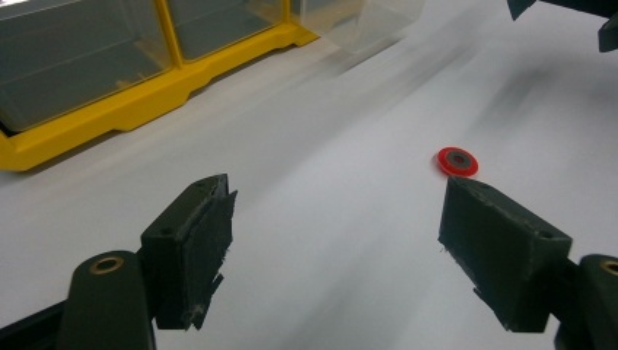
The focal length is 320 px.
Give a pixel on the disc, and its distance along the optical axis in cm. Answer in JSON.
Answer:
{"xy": [458, 161], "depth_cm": 22.9}

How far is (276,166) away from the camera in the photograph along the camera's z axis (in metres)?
0.228

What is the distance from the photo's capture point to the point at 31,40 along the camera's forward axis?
0.616 feet

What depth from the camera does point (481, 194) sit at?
8.6 centimetres

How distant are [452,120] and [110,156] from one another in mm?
274

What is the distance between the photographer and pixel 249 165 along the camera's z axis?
0.228 m

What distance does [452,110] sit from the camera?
280mm

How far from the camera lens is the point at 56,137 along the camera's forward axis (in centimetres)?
20.9

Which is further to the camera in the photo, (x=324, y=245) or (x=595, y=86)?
(x=595, y=86)

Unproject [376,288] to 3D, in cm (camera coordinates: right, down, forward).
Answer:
(3.8, 6.3, 17.4)

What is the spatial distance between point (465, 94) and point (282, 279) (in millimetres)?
245

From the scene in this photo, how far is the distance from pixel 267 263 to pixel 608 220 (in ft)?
0.747

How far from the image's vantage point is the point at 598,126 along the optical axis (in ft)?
0.904

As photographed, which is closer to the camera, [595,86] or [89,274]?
[89,274]

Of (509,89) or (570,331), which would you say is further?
(509,89)

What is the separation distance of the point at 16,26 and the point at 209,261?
0.203 metres

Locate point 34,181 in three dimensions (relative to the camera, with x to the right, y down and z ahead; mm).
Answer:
(-185, 5, 212)

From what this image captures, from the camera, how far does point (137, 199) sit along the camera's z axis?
206mm
